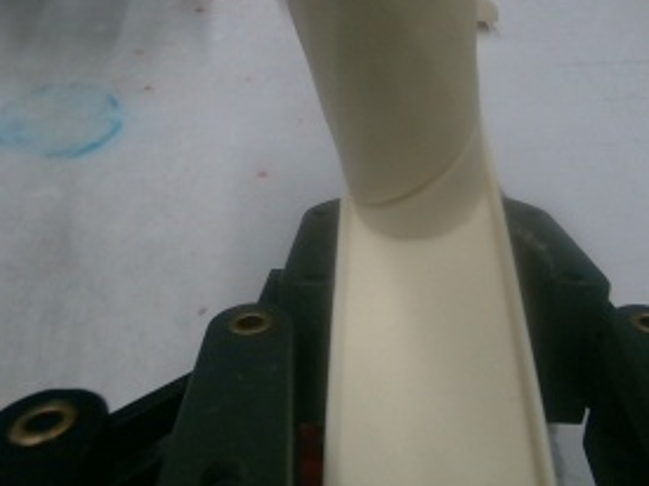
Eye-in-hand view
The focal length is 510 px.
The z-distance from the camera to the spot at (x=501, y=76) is 9.4 in.
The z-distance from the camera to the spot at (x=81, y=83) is 8.9 in.
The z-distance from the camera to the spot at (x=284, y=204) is 7.3 in.
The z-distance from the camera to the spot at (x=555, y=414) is 2.9 in.
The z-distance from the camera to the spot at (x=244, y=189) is 7.5 in.
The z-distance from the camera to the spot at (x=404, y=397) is 2.7 in.
